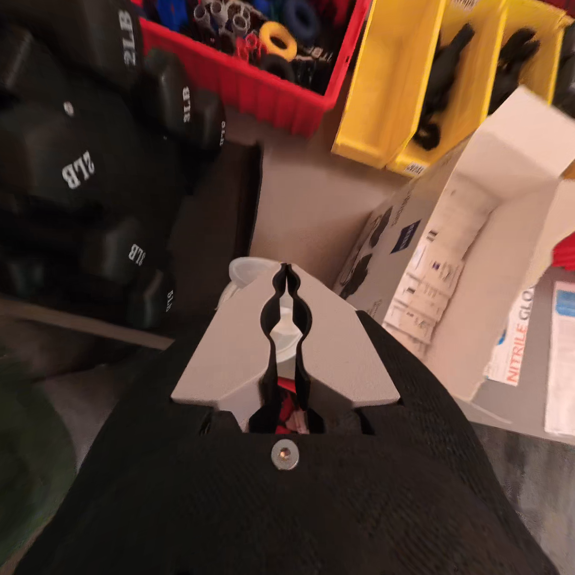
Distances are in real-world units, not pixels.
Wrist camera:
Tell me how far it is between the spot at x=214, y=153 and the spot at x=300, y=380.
35 cm
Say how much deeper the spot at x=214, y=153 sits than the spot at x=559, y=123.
11 cm
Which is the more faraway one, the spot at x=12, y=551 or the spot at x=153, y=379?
The spot at x=12, y=551
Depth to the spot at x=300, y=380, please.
8 cm
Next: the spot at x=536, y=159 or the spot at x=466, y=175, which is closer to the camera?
The spot at x=536, y=159
